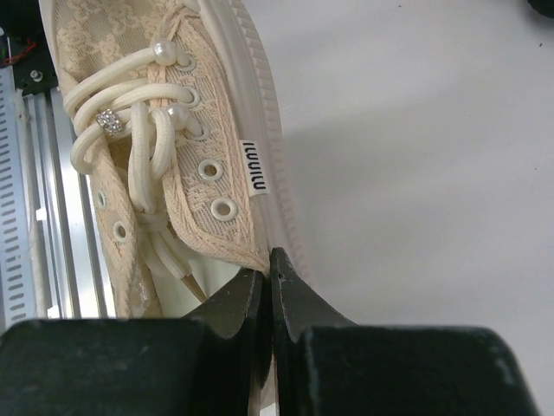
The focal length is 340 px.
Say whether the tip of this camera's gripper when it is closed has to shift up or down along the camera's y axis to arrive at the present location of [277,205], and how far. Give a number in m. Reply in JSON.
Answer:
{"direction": "up", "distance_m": 0.022}

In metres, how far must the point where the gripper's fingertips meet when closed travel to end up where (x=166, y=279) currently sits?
0.043

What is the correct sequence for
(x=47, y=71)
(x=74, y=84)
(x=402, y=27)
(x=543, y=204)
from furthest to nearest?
(x=47, y=71)
(x=402, y=27)
(x=543, y=204)
(x=74, y=84)

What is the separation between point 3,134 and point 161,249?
0.425m

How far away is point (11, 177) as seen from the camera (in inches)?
15.72

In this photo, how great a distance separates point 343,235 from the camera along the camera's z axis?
32.7cm

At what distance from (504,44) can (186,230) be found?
386 millimetres

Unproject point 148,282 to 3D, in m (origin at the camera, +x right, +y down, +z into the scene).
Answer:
(-0.050, 0.028, 0.131)

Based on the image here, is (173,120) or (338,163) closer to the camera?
(173,120)

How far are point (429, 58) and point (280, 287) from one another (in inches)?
13.62

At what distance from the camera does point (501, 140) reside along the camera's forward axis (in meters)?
0.320

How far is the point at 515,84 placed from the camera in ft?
1.077

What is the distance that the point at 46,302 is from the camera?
362mm

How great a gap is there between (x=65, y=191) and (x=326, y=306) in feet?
1.306

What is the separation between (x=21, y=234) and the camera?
38.3cm

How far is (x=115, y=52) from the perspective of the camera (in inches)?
5.30

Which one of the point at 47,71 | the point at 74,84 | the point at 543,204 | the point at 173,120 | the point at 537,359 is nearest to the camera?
the point at 173,120

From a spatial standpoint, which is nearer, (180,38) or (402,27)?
(180,38)

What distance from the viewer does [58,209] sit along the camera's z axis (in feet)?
1.257

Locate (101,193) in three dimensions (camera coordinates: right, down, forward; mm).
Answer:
(-66, -6, 127)

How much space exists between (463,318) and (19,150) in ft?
1.692

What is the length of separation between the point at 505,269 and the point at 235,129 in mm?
290

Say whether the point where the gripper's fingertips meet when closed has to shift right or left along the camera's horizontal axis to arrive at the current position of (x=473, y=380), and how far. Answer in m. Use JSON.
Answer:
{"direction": "right", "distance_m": 0.021}

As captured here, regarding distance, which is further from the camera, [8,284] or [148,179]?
[8,284]

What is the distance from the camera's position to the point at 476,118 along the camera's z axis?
0.328m

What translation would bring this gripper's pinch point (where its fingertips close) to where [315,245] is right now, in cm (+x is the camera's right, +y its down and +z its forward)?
(4.1, 1.4, 18.1)

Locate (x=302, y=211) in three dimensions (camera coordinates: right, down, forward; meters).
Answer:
(0.025, 0.001, 0.338)
